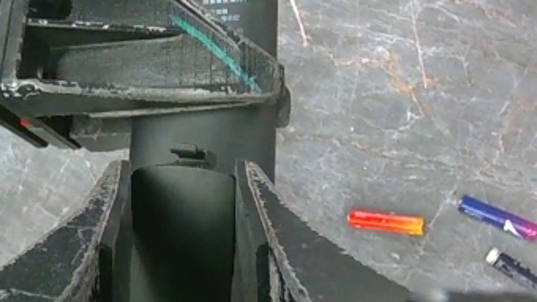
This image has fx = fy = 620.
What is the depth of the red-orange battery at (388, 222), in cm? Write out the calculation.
Physical size: about 4.3 cm
Endpoints: (347, 217), (423, 227)
Apparent size = sqrt((423 - 347)^2 + (227 - 217)^2) = 77 px
Depth = focal length * physical size / apparent size = 620 * 4.3 / 77 = 34.6 cm
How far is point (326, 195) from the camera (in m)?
0.393
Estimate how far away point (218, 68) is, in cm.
18.8
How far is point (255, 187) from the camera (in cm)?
12.6
